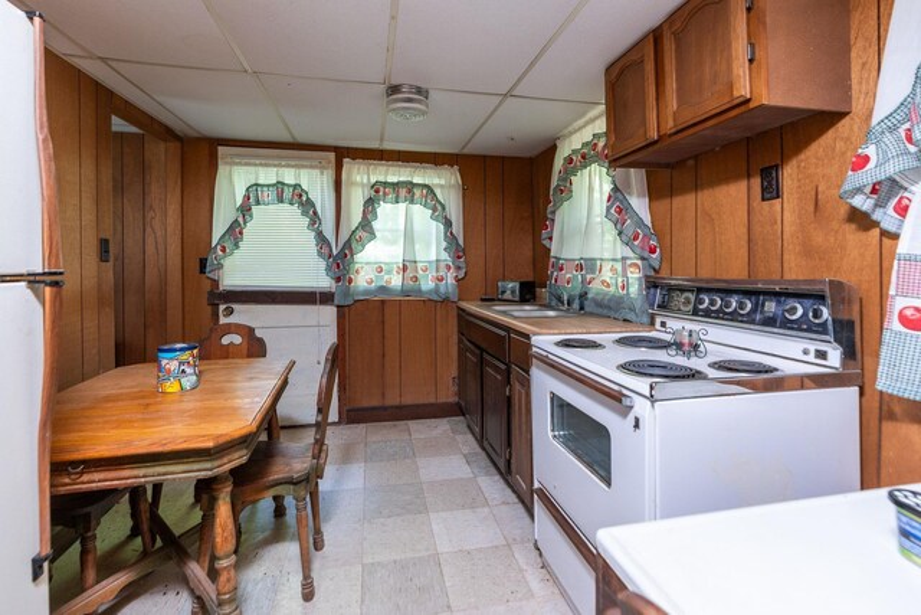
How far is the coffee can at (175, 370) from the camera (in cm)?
163.2
